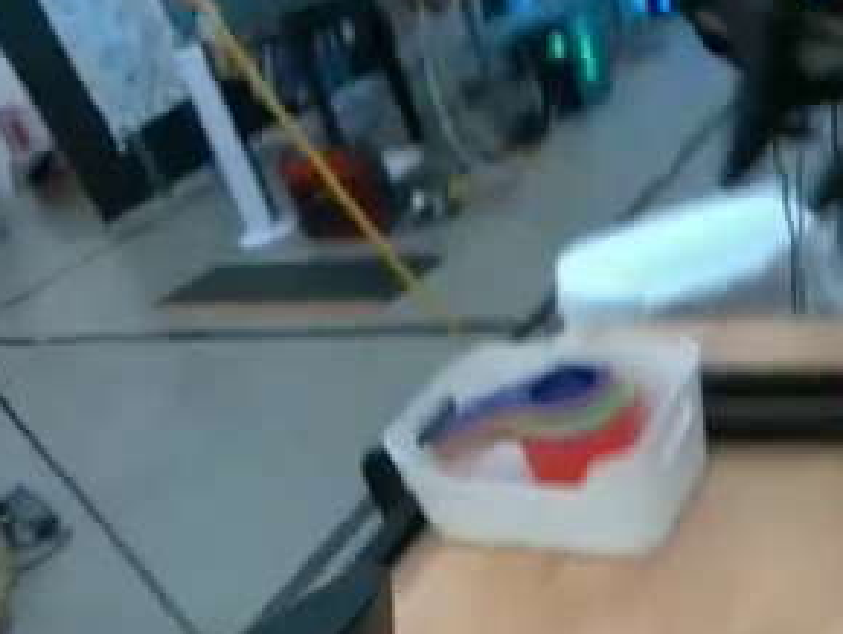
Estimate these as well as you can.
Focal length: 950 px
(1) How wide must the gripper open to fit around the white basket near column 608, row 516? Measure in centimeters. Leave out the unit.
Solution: 21.6
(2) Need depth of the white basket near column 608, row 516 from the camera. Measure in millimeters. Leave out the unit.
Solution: 577
